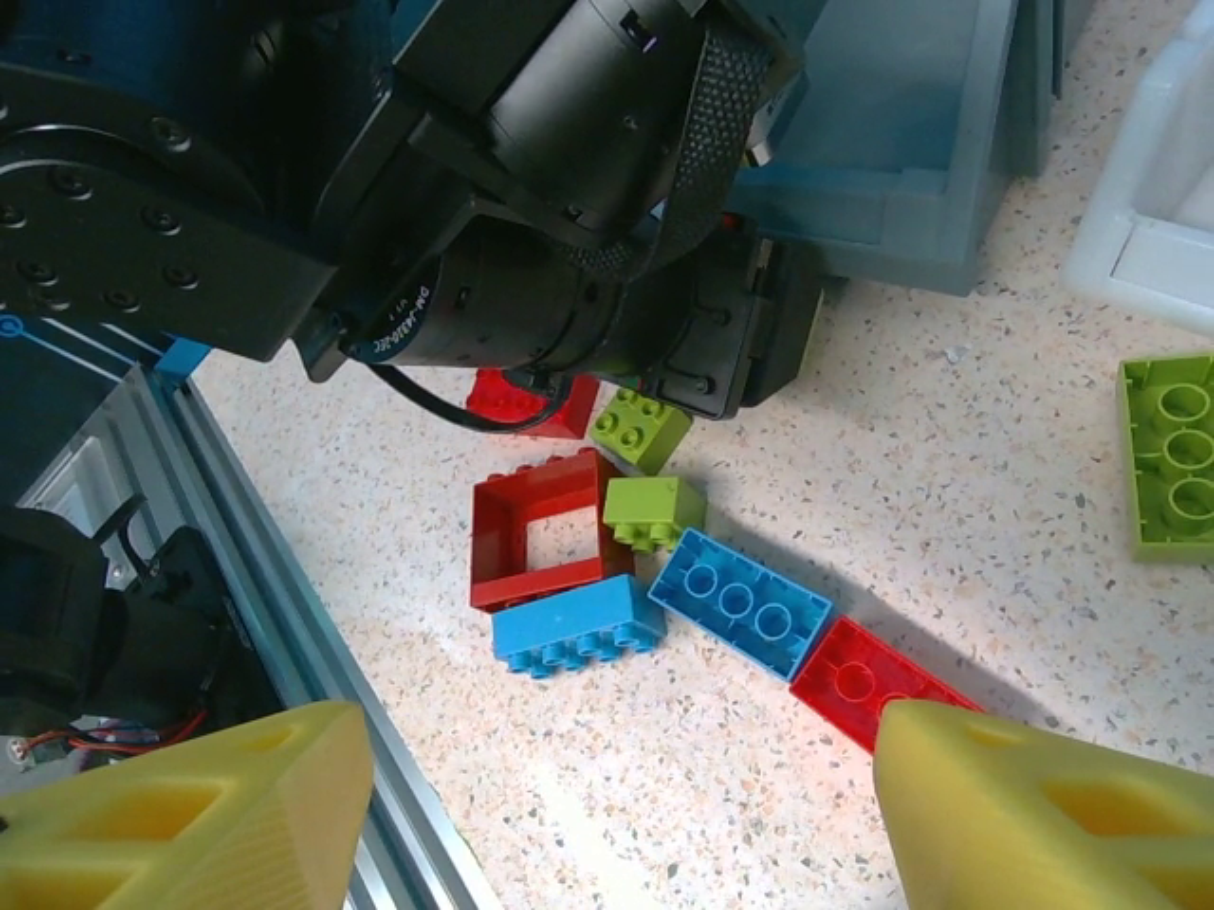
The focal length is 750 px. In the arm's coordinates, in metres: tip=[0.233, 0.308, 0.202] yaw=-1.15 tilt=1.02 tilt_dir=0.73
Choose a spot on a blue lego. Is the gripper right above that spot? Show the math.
Blue lego: at (752, 607)
Where the gripper would land: (877, 809)
Gap right in the picture ~ -0.028 m
Gap up in the picture ~ 0.066 m
Picture right, in the arm's axes = (cos(yaw), sin(yaw)) = (cos(-1.15), sin(-1.15)) = (0.408, -0.913)
Picture up, in the arm's axes = (-sin(yaw), cos(yaw)) = (0.913, 0.408)
Move = gap right * picture right + gap up * picture up = -0.028 * (0.408, -0.913) + 0.066 * (0.913, 0.408) = (0.049, 0.052) m
Target = tip + move = (0.233, 0.308) + (0.049, 0.052) = (0.282, 0.360) m
Length of the move = sqrt(0.049**2 + 0.052**2) = 0.071 m
Lined up (within 0.02 m)? 0.071 >= 0.02, so no
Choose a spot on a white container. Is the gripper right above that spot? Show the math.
White container: at (1144, 245)
Where the gripper would land: (877, 809)
Gap right in the picture ~ 0.116 m
Gap up in the picture ~ 0.155 m
Picture right, in the arm's axes = (cos(yaw), sin(yaw)) = (cos(-1.15), sin(-1.15)) = (0.408, -0.913)
Picture up, in the arm's axes = (-sin(yaw), cos(yaw)) = (0.913, 0.408)
Move = gap right * picture right + gap up * picture up = 0.116 * (0.408, -0.913) + 0.155 * (0.913, 0.408) = (0.189, -0.043) m
Target = tip + move = (0.233, 0.308) + (0.189, -0.043) = (0.422, 0.265) m
Length of the move = sqrt(0.189**2 + (-0.043)**2) = 0.194 m
Lined up (within 0.02 m)? 0.194 >= 0.02, so no
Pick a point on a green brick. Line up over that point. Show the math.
Green brick: at (651, 510)
Where the gripper would land: (877, 809)
Gap right in the picture ~ -0.062 m
Gap up in the picture ~ 0.108 m
Picture right, in the arm's axes = (cos(yaw), sin(yaw)) = (cos(-1.15), sin(-1.15)) = (0.408, -0.913)
Picture up, in the arm's axes = (-sin(yaw), cos(yaw)) = (0.913, 0.408)
Move = gap right * picture right + gap up * picture up = -0.062 * (0.408, -0.913) + 0.108 * (0.913, 0.408) = (0.073, 0.101) m
Target = tip + move = (0.233, 0.308) + (0.073, 0.101) = (0.306, 0.409) m
Length of the move = sqrt(0.073**2 + 0.101**2) = 0.125 m
Lined up already (within 0.02 m)? 0.125 >= 0.02, so no
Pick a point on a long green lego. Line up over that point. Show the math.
Long green lego: at (1165, 393)
Where the gripper would land: (877, 809)
Gap right in the picture ~ 0.111 m
Gap up in the picture ~ 0.114 m
Picture right, in the arm's axes = (cos(yaw), sin(yaw)) = (cos(-1.15), sin(-1.15)) = (0.408, -0.913)
Picture up, in the arm's axes = (-sin(yaw), cos(yaw)) = (0.913, 0.408)
Move = gap right * picture right + gap up * picture up = 0.111 * (0.408, -0.913) + 0.114 * (0.913, 0.408) = (0.149, -0.055) m
Target = tip + move = (0.233, 0.308) + (0.149, -0.055) = (0.382, 0.253) m
Length of the move = sqrt(0.149**2 + (-0.055)**2) = 0.159 m
Lined up already (within 0.02 m)? 0.159 >= 0.02, so no
